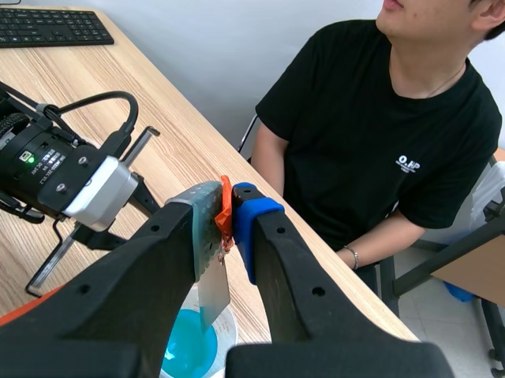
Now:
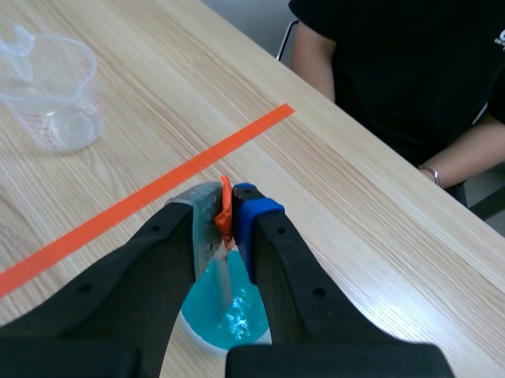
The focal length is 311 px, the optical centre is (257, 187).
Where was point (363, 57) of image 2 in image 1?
[306, 157]
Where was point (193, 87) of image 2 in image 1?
[172, 171]
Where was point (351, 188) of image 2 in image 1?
hidden
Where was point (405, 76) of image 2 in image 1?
[336, 177]
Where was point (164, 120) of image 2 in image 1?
hidden
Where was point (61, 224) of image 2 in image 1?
[56, 277]
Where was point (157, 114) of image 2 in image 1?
hidden
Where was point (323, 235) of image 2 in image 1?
[258, 300]
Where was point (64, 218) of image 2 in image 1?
[58, 273]
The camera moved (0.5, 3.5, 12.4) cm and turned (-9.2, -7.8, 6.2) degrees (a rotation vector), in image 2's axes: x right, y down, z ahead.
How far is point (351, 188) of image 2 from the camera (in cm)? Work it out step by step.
In image 1: hidden, so can't triangulate
Estimated depth ≈ 38.0 cm
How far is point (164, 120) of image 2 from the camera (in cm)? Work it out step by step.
In image 1: hidden, so can't triangulate
Estimated depth ≈ 38.3 cm
